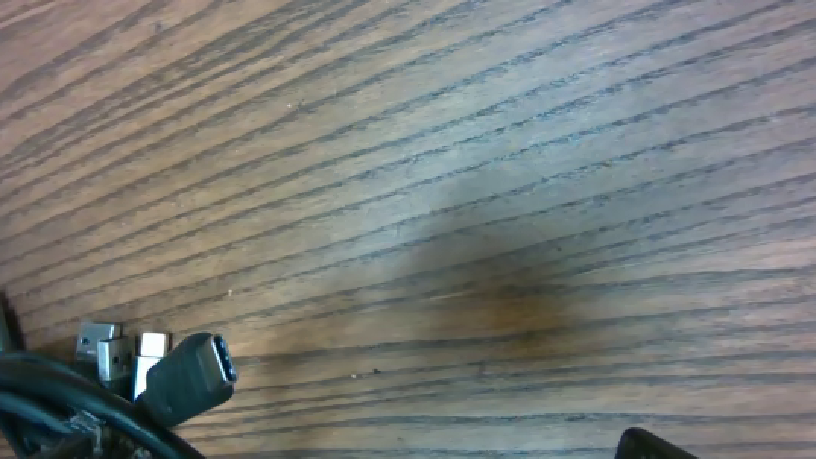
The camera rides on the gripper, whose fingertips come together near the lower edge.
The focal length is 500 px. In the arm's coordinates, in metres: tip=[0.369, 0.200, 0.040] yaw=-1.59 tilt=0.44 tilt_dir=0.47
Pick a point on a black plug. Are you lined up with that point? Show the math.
Black plug: pixel (187, 377)
Spot straight below the gripper: (413, 385)
Gap right in the picture ≈ -0.030 m
Gap up in the picture ≈ 0.017 m
Picture right, in the arm's axes = (cos(yaw), sin(yaw)) = (cos(-1.59), sin(-1.59)) = (-0.019, -1.000)
Picture up, in the arm's axes = (-sin(yaw), cos(yaw)) = (1.000, -0.019)
Move = gap right * picture right + gap up * picture up = -0.030 * (-0.019, -1.000) + 0.017 * (1.000, -0.019) = (0.018, 0.030) m
Goal = tip + move = (0.369, 0.200) + (0.018, 0.030) = (0.387, 0.230) m
Distance to move = sqrt(0.018^2 + 0.030^2) = 0.035 m
Lined up (within 0.02 m)? 0.035 >= 0.02, so no
